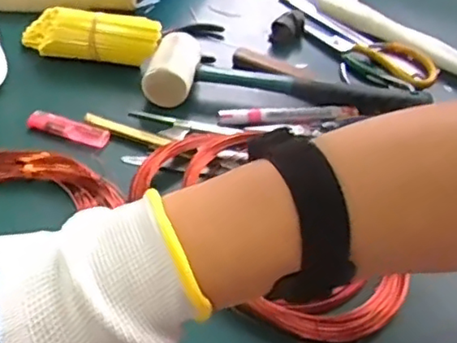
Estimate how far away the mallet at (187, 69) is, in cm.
65.6
